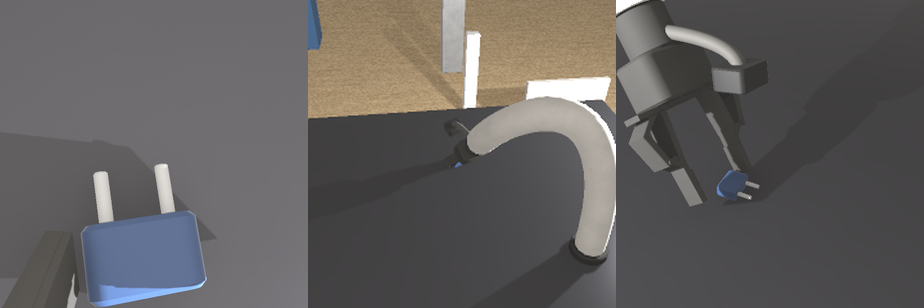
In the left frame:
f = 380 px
[request] How much distance separates the camera from the plug @ (140, 249), in cm? Answer in a sentence.
[reply] It's about 10.5 centimetres away.
[request] I'm checking: the point at (255, 137) further than 31 centimetres from the camera? Reply YES or NO.
[reply] NO
[request] I need to know: is the point at (71, 208) over 5 centimetres from the camera? Reply YES or NO.
[reply] YES
[request] Please compute the straight-line distance between the point at (71, 208) and the plug @ (140, 249). (Unit: cm) Answer in a sentence.
[reply] It's about 2.9 centimetres.
[request] Let me know the depth of the point at (216, 18). (Unit: cm) Answer in a sentence.
[reply] It's 14.4 centimetres away.
